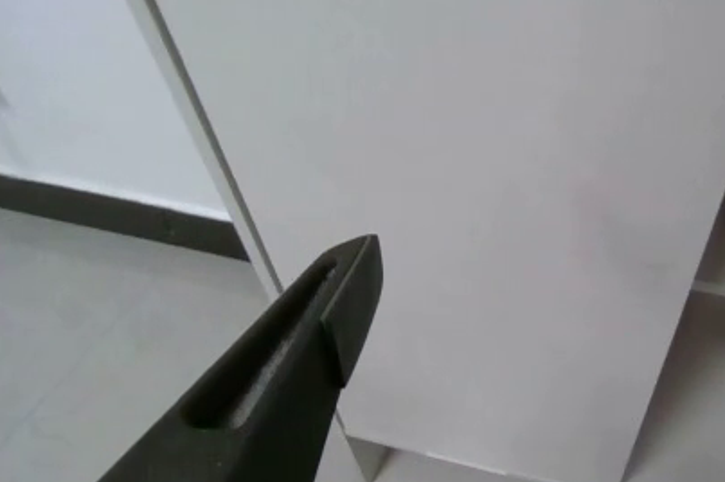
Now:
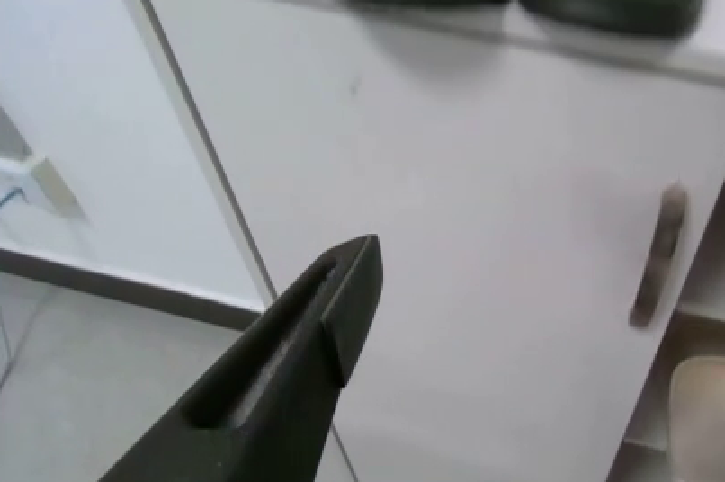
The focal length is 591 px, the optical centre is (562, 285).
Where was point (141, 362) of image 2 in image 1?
[85, 285]
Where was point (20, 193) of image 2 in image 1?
out of view
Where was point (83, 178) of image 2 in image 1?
out of view
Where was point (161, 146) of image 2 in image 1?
out of view
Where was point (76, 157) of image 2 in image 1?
out of view
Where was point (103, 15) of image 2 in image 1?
out of view
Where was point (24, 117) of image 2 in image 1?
out of view
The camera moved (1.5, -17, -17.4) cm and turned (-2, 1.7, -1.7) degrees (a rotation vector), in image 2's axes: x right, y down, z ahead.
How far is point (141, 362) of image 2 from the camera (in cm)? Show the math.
Same point in image 1: (85, 285)
Lens distortion: small
Corrected for the turn = (85, 285) rotated by (2, -1.7, 1.7) degrees = (55, 249)
Parallax in y = 249 - 362 = -113 px
Pixels from centre = 249 - 285 = -36 px
Depth = (focal length * move down - pixels from centre * move ahead) / parallax = (591 * (-17) - (-36) * (-17.4)) / (-113) = (-10047 - 626.4) / (-113) = -10673.4 / (-113) = 94.5 cm
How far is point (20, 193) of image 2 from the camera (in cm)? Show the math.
Same point in image 1: out of view, so can't triangulate
Estimated depth: about 70.5 cm
